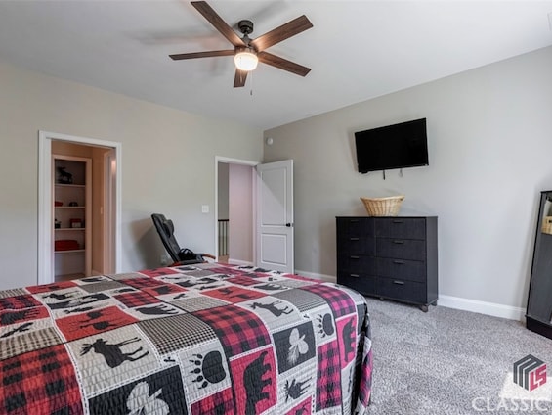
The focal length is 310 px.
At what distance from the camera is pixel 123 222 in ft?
13.2

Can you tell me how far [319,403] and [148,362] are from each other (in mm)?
813

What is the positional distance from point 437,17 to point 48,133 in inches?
159

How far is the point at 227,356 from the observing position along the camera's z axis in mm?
1060

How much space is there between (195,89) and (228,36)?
1673mm

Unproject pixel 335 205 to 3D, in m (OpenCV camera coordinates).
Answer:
(0.90, -0.04, 4.60)

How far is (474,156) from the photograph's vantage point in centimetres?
332

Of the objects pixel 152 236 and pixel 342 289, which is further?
pixel 152 236

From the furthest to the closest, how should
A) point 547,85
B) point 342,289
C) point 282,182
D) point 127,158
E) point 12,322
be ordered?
point 282,182, point 127,158, point 547,85, point 342,289, point 12,322

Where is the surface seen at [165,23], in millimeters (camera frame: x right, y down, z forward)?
(-912, -1515, 2559)

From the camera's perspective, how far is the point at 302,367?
127 centimetres

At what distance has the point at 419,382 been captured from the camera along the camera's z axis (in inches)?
75.8

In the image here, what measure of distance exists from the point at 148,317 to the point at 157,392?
35 cm

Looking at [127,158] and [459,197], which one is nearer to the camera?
[459,197]

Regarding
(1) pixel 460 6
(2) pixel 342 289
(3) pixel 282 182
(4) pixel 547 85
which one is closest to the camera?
(2) pixel 342 289

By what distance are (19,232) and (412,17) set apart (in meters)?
4.32

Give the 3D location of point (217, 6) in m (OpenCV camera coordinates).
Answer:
(-0.44, -1.51, 2.32)

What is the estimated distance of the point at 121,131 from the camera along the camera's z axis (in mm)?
4038

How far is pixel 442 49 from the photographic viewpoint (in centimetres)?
292

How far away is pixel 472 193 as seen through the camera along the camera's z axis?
3328mm

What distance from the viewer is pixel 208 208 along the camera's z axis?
4.90m

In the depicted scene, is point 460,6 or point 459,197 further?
point 459,197

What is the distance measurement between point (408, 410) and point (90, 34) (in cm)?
364
